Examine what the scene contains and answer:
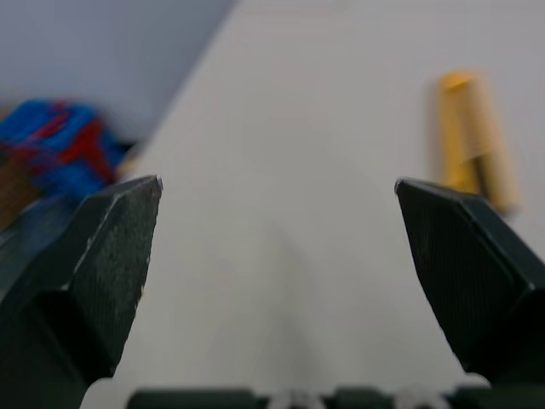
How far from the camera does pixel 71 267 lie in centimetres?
5.6

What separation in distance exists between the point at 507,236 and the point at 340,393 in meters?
0.04

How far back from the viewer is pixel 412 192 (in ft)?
0.30

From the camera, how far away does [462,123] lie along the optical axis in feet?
0.72

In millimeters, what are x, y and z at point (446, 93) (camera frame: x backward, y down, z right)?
(-244, -80, 129)

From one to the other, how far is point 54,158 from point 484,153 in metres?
1.07

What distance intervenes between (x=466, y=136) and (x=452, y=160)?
0.075 feet

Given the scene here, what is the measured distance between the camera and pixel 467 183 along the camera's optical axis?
0.19m

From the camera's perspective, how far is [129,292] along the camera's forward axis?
0.07 m

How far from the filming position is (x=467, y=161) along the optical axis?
0.651ft

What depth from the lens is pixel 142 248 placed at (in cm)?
8.4

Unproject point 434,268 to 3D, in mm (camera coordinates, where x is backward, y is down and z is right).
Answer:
(-79, 16, 39)

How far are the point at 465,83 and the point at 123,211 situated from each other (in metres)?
0.26

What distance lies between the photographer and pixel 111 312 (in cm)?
6.6

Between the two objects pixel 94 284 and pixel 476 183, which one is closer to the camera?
pixel 94 284

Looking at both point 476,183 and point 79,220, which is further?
point 476,183

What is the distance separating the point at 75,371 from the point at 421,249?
8.2cm

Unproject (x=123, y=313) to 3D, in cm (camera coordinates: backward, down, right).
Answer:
(-7.2, 2.4, -3.2)

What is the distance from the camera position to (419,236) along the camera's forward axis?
88mm

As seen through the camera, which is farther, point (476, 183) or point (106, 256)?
point (476, 183)
